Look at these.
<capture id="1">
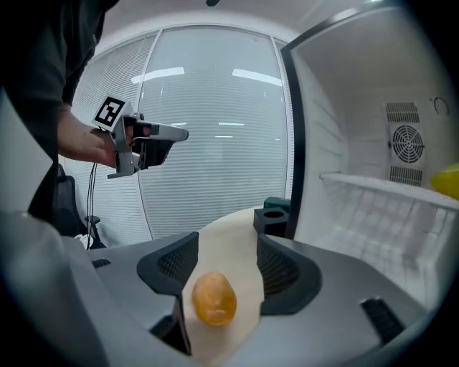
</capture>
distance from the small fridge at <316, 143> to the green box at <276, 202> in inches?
13.6
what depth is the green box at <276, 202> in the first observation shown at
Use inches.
17.4
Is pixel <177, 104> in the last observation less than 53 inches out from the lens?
yes
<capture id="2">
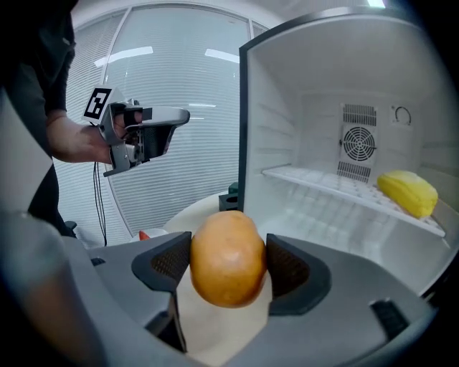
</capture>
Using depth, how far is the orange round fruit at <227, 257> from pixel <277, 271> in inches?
1.6
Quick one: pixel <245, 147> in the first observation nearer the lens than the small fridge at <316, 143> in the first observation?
no
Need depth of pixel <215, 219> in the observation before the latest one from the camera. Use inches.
30.0
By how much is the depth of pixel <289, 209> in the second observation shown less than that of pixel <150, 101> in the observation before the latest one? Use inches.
8.3
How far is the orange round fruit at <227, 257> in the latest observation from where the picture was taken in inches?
2.4
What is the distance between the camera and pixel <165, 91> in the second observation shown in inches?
19.6
